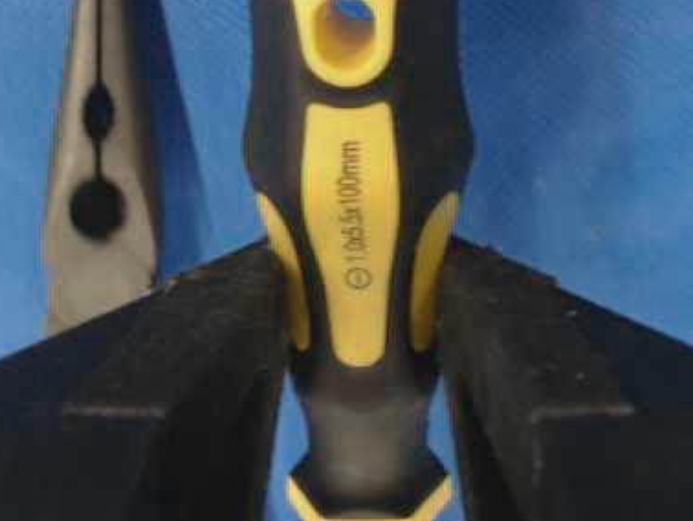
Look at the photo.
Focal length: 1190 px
1. Where along the depth axis is the spot at (589,287), counting from the camera, in millimetres?
182 millimetres
2. From where this photo was taken, how far away is the spot at (398,340), in millimetres?
136 millimetres
3. between the spot at (418,57) and the spot at (582,134) which is further from camera
the spot at (582,134)
4. So which is further, the spot at (602,101) or the spot at (149,389)?
the spot at (602,101)
5. Estimate the camera's range to the spot at (503,419). I need it in millimetres.
106 millimetres
6. How far is the spot at (602,101) away from the spot at (589,287), in millimetres?
29 millimetres
7. Please give distance of the spot at (149,389) from the spot at (582,134). I need it in millimetres.
96 millimetres
